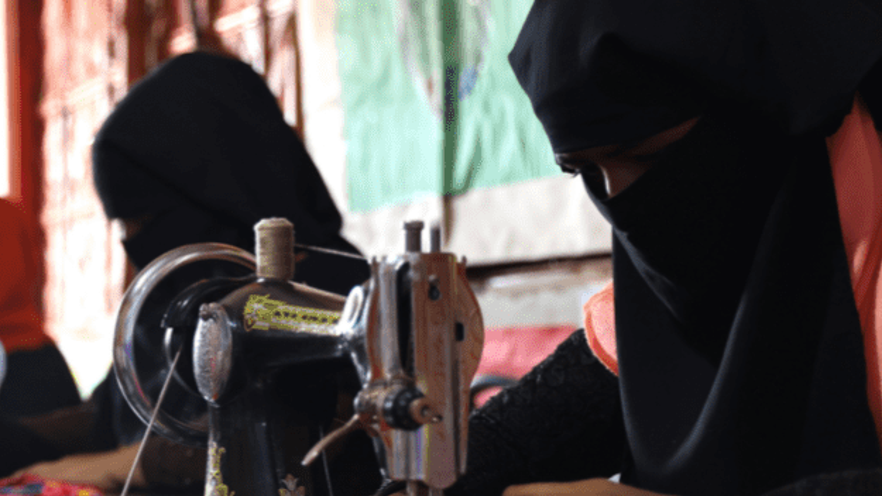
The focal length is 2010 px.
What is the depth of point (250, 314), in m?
1.676
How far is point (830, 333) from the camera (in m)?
1.625
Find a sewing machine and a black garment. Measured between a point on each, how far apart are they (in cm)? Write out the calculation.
Sewing machine: at (290, 374), depth ~ 170.2 cm
Black garment: at (209, 190), depth ~ 225.0 cm
Offset in the image plane ~ 22.6 cm
Depth offset = 225.0 - 170.2 = 54.8 cm
Straight-line distance = sqrt(offset in the image plane**2 + depth offset**2) = sqrt(22.6**2 + 54.8**2) = 59.3 cm
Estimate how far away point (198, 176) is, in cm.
225.5
